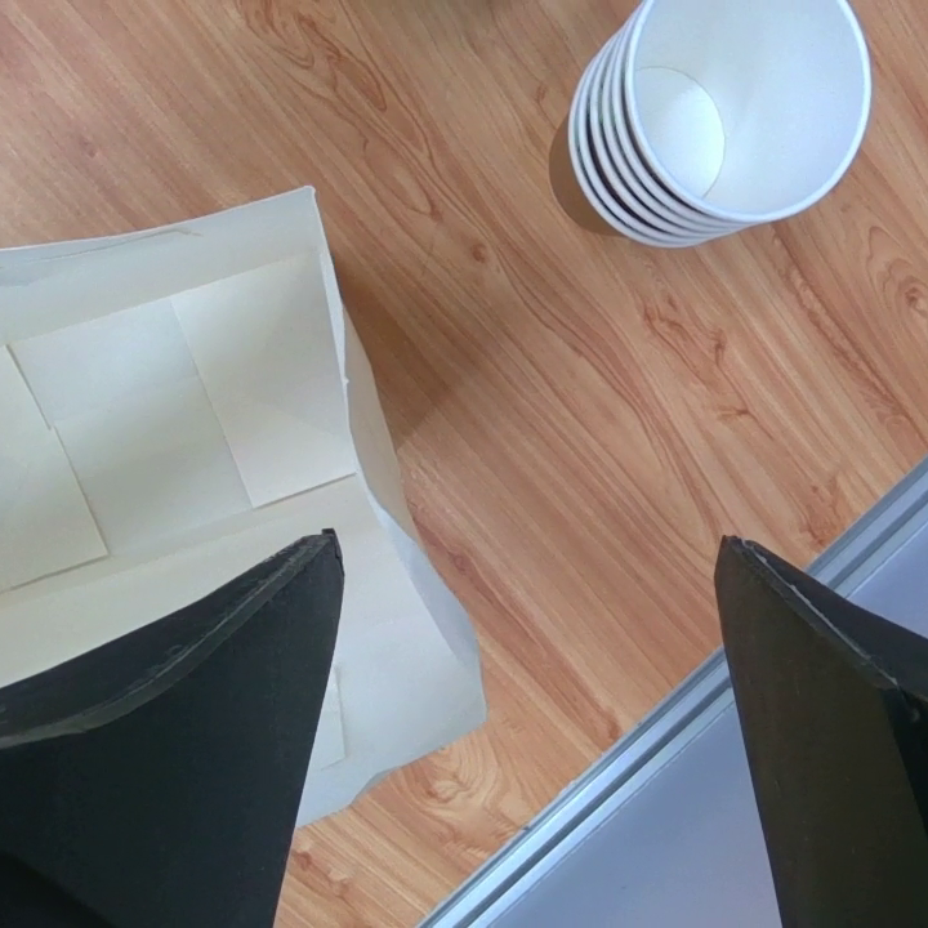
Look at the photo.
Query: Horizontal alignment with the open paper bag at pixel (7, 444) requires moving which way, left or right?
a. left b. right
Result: a
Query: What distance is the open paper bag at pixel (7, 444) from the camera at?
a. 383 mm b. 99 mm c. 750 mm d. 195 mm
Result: a
